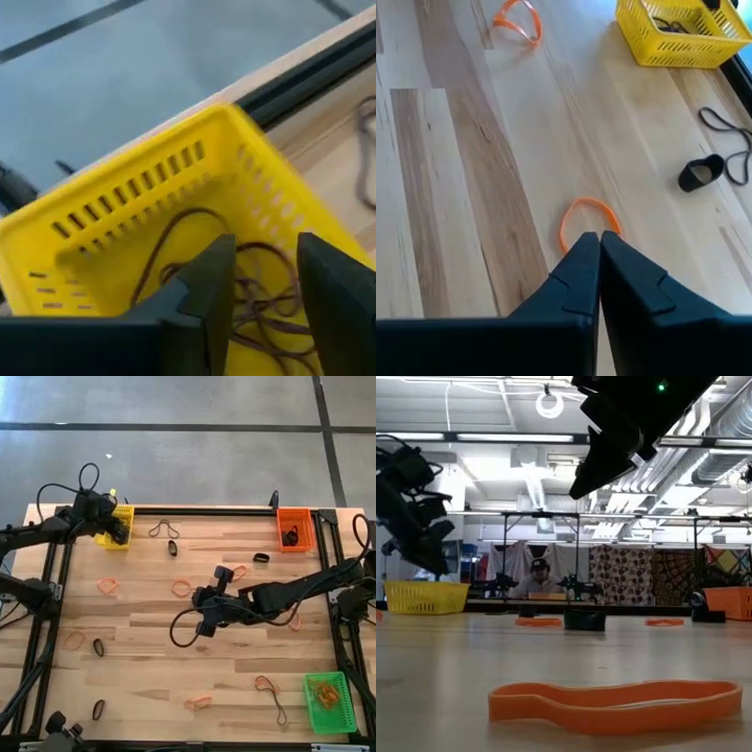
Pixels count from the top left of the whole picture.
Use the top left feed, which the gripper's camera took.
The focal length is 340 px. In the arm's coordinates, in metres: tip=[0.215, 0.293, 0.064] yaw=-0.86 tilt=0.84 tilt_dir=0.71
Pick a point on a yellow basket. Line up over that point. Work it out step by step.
Yellow basket: pixel (164, 219)
Spot straight below the gripper: (260, 292)
Offset right in the picture ≈ -0.050 m
Offset up in the picture ≈ 0.038 m
Picture right, in the arm's axes = (cos(yaw), sin(yaw)) = (cos(-0.86), sin(-0.86)) = (0.652, -0.758)
Picture up, in the arm's axes = (-sin(yaw), cos(yaw)) = (0.758, 0.652)
Move = offset right × picture right + offset up × picture up = -0.050 × (0.652, -0.758) + 0.038 × (0.758, 0.652) = (-0.004, 0.063) m
Goal = tip + move = (0.215, 0.293) + (-0.004, 0.063) = (0.211, 0.356) m
Length of the move = √((-0.004)² + 0.063²) = 0.063 m
Already lined up (within 0.02 m)? 0.063 ≥ 0.02, so no
